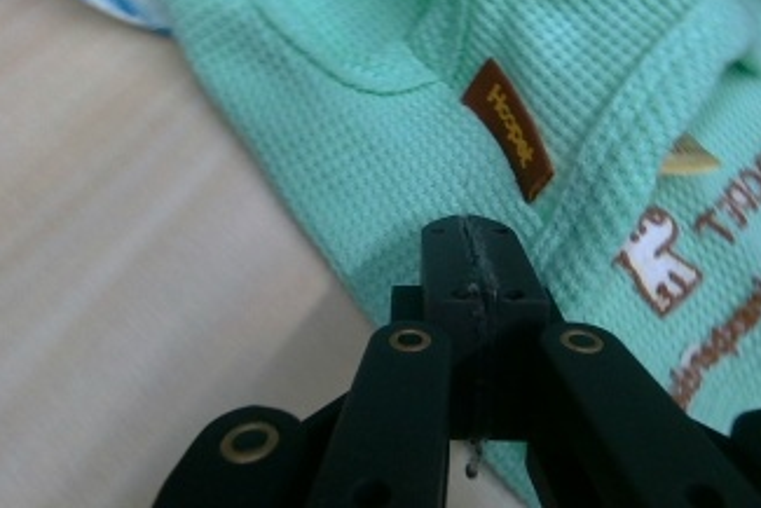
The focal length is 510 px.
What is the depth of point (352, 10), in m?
0.132
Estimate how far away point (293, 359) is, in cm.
10.4
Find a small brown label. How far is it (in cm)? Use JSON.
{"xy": [509, 129], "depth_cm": 12.1}
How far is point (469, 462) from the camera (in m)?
0.085
